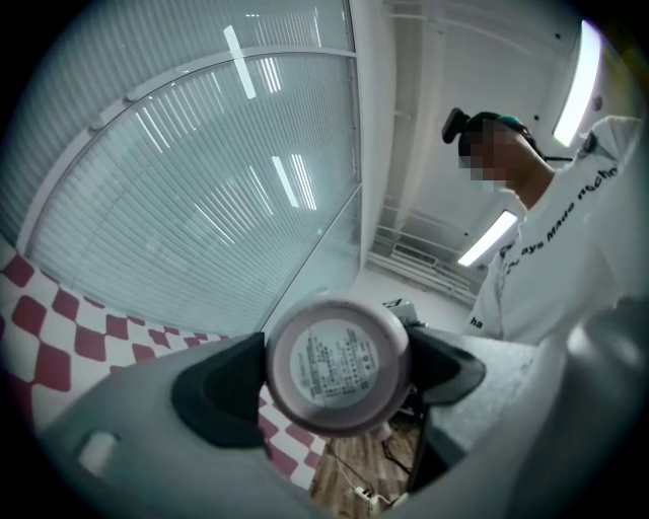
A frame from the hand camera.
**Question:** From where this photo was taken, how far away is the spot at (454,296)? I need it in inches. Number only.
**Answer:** 111.9

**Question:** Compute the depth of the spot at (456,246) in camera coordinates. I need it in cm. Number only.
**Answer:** 262.8

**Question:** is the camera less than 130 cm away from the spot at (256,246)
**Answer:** yes

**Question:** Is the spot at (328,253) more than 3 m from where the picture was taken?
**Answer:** no

